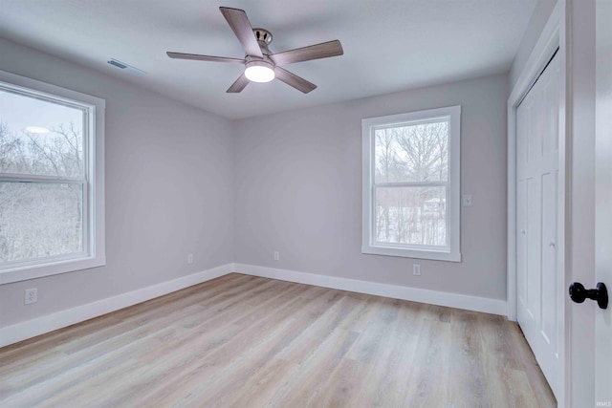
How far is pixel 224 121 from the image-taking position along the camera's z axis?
14.9ft

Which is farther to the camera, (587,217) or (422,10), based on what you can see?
(422,10)

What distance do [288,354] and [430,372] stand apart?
41.2 inches

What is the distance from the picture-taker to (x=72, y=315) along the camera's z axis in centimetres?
274

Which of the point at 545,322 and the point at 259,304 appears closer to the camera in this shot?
the point at 545,322

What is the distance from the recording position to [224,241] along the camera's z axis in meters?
4.57

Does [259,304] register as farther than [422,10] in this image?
Yes

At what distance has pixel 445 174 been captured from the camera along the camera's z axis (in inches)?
130

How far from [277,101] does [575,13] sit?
3101mm

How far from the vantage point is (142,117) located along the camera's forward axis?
3.37 m

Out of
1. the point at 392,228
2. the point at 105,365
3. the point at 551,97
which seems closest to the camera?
the point at 551,97

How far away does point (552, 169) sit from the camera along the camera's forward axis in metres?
1.74

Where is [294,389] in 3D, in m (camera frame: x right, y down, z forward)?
(-0.08, 1.19, 1.83)

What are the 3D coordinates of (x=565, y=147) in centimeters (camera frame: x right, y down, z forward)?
(113, -25, 124)

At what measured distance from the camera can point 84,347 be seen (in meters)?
2.33

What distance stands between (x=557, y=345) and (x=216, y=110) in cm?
434

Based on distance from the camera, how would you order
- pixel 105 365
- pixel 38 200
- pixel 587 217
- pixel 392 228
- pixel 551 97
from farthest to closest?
pixel 392 228, pixel 38 200, pixel 105 365, pixel 551 97, pixel 587 217

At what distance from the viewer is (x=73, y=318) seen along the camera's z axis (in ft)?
9.02

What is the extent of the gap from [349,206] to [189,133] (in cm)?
244

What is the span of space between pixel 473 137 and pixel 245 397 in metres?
3.22

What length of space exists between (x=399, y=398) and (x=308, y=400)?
56 centimetres

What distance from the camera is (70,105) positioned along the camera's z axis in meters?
2.80

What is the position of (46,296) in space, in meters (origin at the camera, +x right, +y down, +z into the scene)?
(-2.35, 0.84, 2.58)
